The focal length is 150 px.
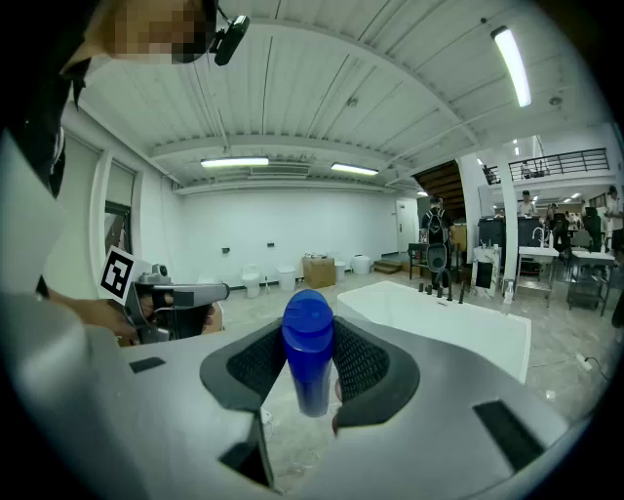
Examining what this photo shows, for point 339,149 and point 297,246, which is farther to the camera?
point 297,246

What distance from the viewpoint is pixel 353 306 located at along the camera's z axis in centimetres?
116.7

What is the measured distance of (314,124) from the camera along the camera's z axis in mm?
1883

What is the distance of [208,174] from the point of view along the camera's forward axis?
8.977 feet

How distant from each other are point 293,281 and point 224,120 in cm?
317.7

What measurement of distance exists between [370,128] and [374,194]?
9.665 feet

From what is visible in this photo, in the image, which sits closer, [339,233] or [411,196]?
[339,233]

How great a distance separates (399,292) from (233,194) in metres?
3.878

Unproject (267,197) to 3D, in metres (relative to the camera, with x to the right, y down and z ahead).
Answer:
(-1.179, -1.249, 3.579)

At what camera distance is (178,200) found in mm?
2678

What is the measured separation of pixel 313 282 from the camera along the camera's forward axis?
10.624 ft

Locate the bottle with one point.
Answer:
[309, 323]

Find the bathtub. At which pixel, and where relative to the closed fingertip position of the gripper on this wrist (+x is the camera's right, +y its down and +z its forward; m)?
(440, 323), offset (0.839, 0.455, 0.616)

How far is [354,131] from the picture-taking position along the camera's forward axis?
208.5 centimetres

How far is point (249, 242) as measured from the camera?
11.302ft

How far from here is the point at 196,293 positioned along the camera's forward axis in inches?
6.41

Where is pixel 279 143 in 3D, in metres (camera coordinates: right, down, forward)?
(-0.549, -1.655, 2.044)

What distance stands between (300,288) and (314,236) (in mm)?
1446

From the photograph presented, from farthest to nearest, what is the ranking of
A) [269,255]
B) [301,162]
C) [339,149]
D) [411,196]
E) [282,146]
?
1. [411,196]
2. [269,255]
3. [301,162]
4. [339,149]
5. [282,146]
